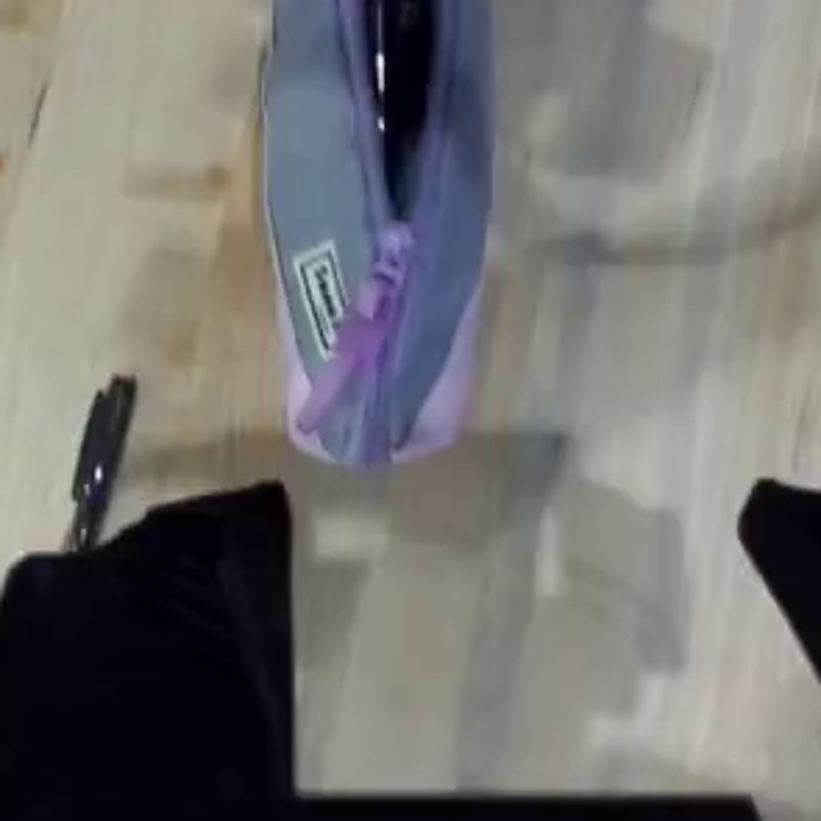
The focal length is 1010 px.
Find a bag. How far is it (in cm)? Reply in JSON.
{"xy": [379, 271], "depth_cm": 32.5}
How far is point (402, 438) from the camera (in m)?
0.381
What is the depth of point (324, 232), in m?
0.367
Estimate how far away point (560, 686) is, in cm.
40.4
